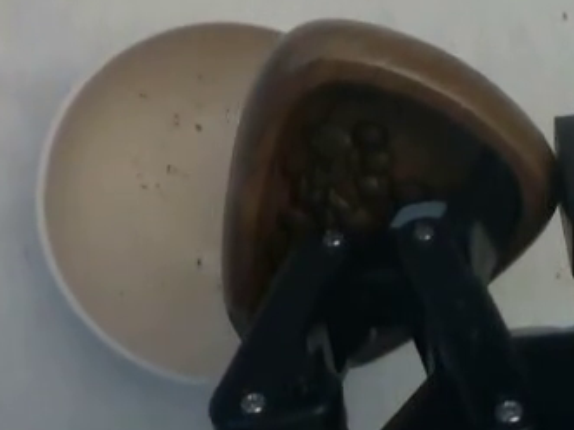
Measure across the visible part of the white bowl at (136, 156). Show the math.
Actual size: about 10.4 cm
Edges: (124, 357), (168, 32)
Apparent size = sqrt((168 - 124)^2 + (357 - 32)^2) = 328 px
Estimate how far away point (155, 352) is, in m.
0.357
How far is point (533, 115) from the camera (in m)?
0.394
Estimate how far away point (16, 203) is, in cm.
38.4
